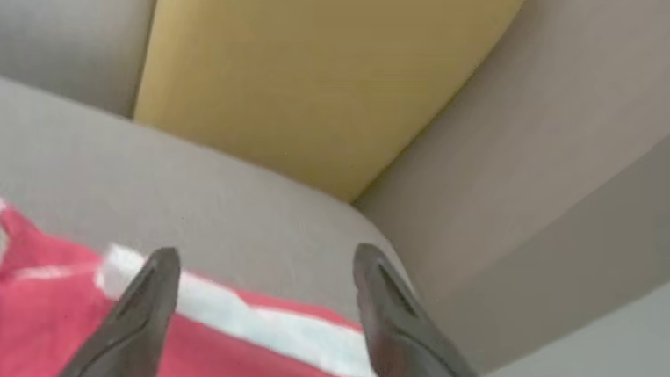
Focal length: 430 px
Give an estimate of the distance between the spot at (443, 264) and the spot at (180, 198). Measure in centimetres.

I'd say 27.3 centimetres.

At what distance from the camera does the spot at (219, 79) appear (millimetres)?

Looks like 418 millimetres.

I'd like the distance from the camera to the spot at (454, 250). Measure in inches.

It's about 17.8 inches away.

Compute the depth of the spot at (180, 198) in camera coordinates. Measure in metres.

0.323 metres.

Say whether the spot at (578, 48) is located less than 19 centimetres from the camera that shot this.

no

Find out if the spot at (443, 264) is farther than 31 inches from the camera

no

